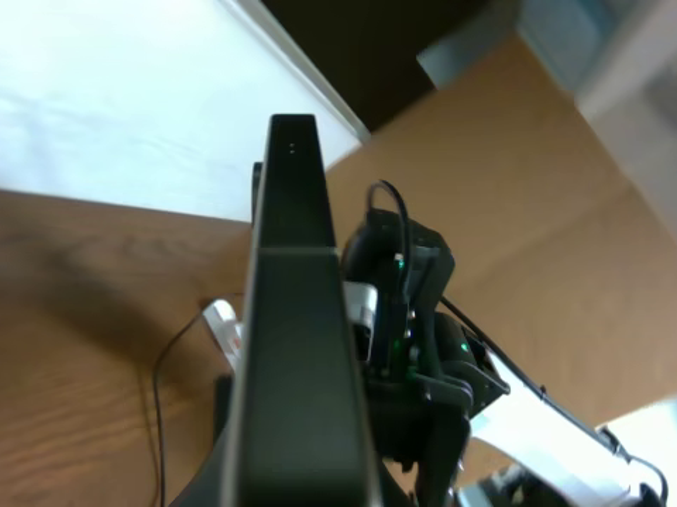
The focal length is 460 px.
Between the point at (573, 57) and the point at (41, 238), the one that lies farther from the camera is the point at (573, 57).
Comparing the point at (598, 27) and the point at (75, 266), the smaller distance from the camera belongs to the point at (75, 266).
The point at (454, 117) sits 105.1 centimeters from the camera.
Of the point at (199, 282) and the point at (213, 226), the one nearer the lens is the point at (199, 282).
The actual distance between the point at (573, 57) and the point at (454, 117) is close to 192.3 centimeters.
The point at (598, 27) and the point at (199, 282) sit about 263.4 centimeters from each other.
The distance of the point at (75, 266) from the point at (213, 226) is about 46.3 centimeters.
